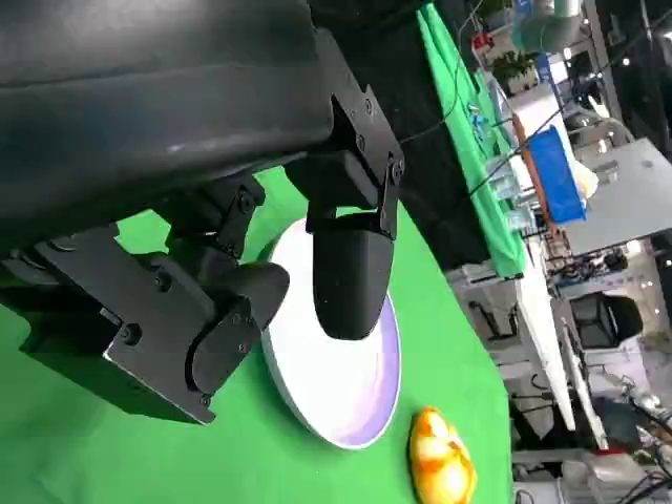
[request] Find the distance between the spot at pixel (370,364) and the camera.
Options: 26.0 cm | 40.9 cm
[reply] 40.9 cm
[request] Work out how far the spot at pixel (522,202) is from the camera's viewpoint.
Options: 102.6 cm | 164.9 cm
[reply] 102.6 cm
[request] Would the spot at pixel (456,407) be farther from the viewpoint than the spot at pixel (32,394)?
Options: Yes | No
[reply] Yes
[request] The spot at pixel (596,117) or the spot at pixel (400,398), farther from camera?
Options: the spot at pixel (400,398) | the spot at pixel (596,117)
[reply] the spot at pixel (596,117)
